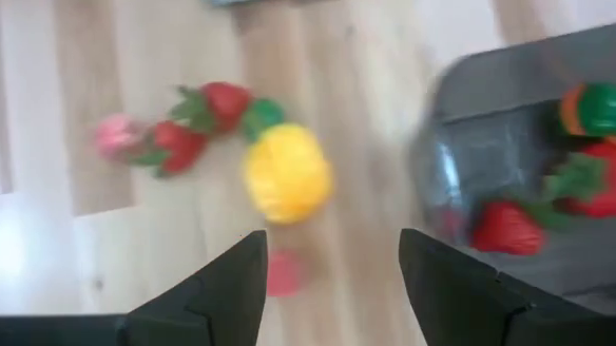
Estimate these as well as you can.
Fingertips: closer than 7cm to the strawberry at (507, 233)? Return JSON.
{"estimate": false}
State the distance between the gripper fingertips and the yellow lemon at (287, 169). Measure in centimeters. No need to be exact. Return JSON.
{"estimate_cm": 8}
